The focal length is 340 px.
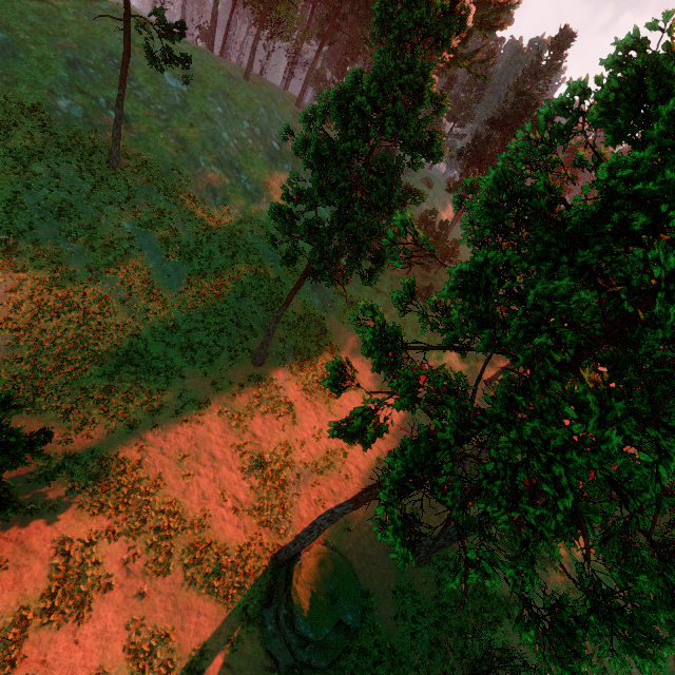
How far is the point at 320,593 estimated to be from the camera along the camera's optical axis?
17.3 metres

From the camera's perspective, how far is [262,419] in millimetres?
24484

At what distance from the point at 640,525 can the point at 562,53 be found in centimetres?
8869

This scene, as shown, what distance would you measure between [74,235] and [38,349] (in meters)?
9.16

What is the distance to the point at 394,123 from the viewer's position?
13836 mm

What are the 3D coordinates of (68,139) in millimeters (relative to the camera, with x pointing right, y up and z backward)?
(-21708, 15930, -27188)

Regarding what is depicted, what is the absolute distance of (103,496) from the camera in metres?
17.4

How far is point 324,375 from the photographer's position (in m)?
30.2

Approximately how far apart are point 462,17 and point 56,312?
26.6 m

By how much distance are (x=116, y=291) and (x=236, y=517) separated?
58.5 feet

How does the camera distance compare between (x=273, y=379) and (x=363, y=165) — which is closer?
(x=363, y=165)

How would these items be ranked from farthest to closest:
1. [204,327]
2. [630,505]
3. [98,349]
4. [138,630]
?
1. [204,327]
2. [98,349]
3. [138,630]
4. [630,505]

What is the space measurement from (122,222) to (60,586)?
79.5 feet

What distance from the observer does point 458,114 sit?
73688 mm

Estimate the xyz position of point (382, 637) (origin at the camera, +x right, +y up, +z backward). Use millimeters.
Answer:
(2519, -16864, -18969)

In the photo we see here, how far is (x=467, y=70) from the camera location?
51.8 m

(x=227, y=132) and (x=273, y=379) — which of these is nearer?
(x=273, y=379)

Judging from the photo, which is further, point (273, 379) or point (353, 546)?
point (273, 379)

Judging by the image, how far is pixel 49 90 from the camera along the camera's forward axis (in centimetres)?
2809

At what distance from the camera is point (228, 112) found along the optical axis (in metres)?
41.3

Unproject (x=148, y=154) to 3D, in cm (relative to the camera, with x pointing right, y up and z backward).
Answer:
(-1800, 1740, -3209)

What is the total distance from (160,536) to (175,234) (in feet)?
76.6

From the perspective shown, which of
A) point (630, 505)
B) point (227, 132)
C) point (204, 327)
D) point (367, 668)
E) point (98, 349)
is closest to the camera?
point (630, 505)
